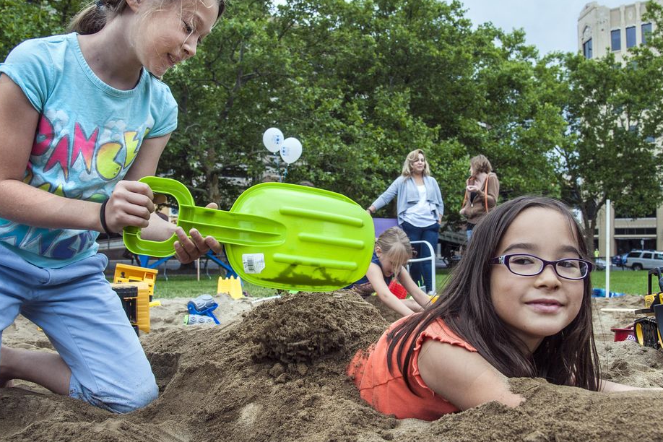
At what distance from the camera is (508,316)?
61.6 inches

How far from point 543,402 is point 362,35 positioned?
17676mm

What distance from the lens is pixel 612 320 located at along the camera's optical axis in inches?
196

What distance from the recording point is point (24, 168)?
1.89 m

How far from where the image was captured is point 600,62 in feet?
79.4

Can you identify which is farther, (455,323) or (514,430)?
(455,323)

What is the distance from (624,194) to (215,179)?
1771 cm

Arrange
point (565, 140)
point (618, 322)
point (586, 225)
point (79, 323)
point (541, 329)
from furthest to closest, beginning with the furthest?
point (586, 225)
point (565, 140)
point (618, 322)
point (79, 323)
point (541, 329)

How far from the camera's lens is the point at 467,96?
19.4 meters

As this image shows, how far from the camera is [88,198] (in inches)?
82.7

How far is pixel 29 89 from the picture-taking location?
1.85 metres

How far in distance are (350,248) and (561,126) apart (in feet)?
66.5

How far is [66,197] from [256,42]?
12.2m

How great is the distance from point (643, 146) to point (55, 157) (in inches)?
999

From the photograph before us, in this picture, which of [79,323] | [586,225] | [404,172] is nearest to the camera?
[79,323]

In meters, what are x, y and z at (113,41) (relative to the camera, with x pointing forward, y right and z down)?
(2.02, -0.74, -0.61)

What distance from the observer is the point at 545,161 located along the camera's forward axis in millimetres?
19690

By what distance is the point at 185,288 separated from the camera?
931 cm

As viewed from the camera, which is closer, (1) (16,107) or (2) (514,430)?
(2) (514,430)

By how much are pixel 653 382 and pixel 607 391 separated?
793 mm

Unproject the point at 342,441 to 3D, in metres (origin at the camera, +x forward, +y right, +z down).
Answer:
(1.43, 0.03, 0.53)

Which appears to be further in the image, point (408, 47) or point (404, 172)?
point (408, 47)

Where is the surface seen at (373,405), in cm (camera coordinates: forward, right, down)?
(173, 12, 54)
